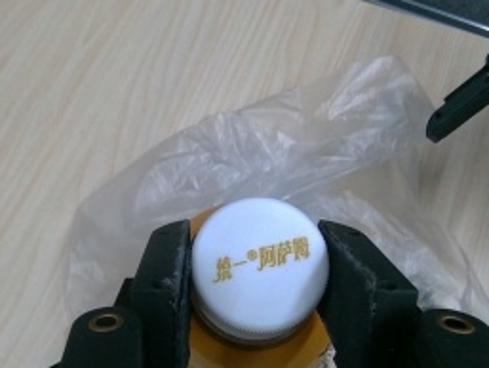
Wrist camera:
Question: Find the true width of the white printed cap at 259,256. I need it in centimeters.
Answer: Something like 3.0 centimeters.

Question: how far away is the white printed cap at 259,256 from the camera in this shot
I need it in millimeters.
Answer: About 92 millimeters from the camera.

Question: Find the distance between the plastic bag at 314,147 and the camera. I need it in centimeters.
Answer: The plastic bag at 314,147 sits about 26.8 centimeters away.

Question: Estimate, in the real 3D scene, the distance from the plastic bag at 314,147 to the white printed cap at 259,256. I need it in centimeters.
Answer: About 19.3 centimeters.

